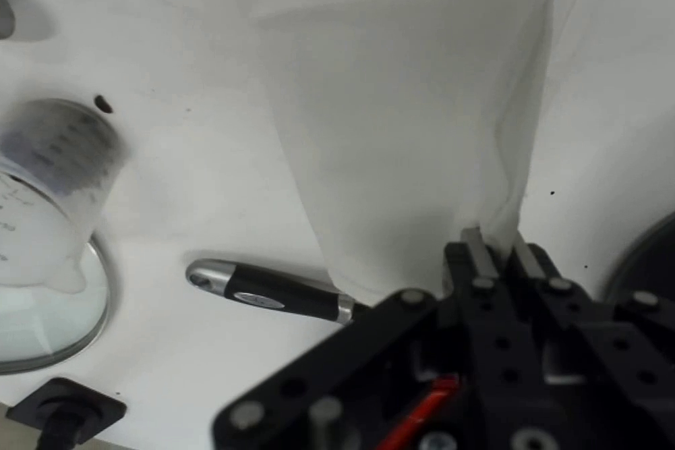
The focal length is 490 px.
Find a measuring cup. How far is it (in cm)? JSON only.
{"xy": [46, 152], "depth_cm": 25.5}
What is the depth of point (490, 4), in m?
0.278
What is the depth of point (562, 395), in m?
0.093
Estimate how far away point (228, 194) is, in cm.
35.2
